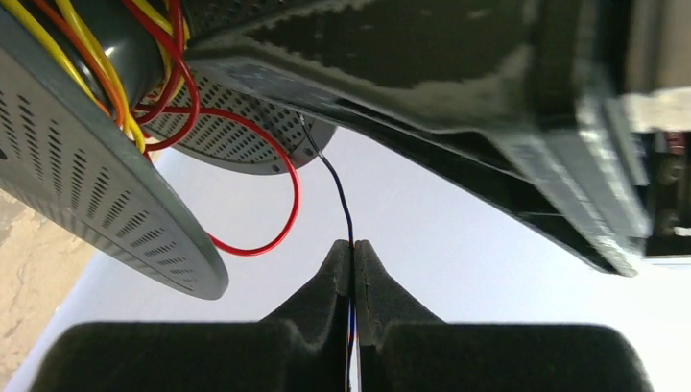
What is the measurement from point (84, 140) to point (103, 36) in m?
0.066

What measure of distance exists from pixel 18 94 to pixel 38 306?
0.525 m

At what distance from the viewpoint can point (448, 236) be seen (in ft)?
1.900

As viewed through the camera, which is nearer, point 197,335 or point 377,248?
point 197,335

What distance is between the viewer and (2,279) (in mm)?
378

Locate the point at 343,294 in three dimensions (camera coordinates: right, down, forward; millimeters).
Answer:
(0, 21, 90)

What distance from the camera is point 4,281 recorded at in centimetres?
38.2

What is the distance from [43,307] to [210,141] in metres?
0.436

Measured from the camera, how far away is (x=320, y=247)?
574 mm

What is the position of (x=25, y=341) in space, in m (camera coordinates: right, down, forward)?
(-0.372, 0.169, 0.486)

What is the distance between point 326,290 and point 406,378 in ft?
0.203

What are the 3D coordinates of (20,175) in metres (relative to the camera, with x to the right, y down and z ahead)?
(-0.103, -0.006, 0.133)

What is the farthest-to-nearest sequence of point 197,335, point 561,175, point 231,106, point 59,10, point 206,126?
point 206,126 > point 231,106 > point 59,10 > point 561,175 > point 197,335

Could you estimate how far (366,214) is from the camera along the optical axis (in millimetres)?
578

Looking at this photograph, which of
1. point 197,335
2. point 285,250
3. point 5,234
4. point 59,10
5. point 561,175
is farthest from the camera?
point 285,250

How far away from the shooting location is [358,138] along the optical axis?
0.582m

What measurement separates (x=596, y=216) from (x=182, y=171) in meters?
0.565

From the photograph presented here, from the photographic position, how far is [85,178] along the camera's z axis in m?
0.081

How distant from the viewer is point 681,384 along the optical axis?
0.578 metres

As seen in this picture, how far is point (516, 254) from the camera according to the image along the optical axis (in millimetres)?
581

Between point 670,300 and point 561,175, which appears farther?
point 670,300
